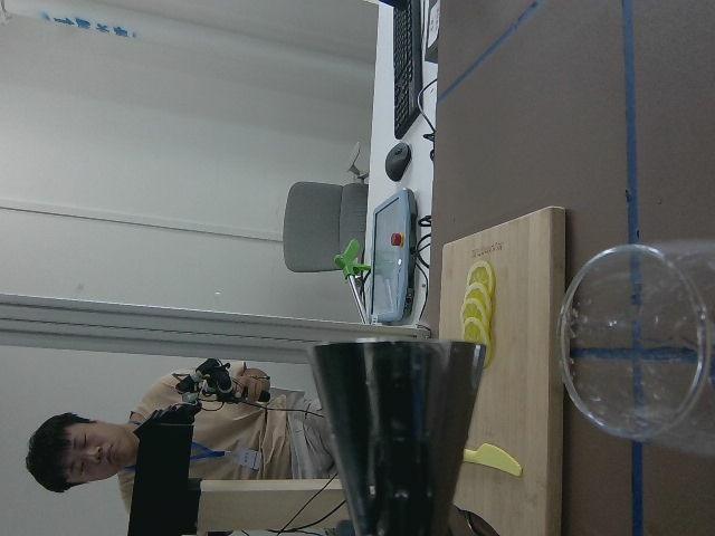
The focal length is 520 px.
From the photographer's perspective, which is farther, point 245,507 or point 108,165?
point 108,165

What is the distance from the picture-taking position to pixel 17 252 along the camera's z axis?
7.759ft

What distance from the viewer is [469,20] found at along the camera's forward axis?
75.9 centimetres

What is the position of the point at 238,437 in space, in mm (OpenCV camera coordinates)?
(-391, 544, 1699)

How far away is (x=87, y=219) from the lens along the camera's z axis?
2.47 meters

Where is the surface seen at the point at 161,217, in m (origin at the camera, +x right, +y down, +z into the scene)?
(-0.971, -0.266, 2.566)

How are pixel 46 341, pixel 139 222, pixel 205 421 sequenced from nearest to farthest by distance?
pixel 46 341, pixel 205 421, pixel 139 222

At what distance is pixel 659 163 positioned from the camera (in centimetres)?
40.5

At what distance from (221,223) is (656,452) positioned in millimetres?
2470

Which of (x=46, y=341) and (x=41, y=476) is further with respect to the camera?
(x=41, y=476)

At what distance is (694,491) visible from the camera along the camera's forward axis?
34.8 cm

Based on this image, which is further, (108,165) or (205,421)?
(108,165)

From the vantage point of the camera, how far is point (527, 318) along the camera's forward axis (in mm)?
523

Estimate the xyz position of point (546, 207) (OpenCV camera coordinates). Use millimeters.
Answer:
(186, -63, 512)

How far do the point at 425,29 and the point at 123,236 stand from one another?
6.073 ft

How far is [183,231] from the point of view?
8.494ft

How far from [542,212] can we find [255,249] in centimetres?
227.7

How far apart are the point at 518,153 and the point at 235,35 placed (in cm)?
225.2

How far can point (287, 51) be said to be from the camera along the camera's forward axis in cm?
254.4

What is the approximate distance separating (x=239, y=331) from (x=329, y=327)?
4.77 inches

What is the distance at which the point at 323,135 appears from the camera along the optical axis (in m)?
2.88

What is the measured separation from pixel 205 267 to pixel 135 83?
3.303 ft

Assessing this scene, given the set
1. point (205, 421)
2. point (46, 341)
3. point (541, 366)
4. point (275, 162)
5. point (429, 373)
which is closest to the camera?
point (429, 373)
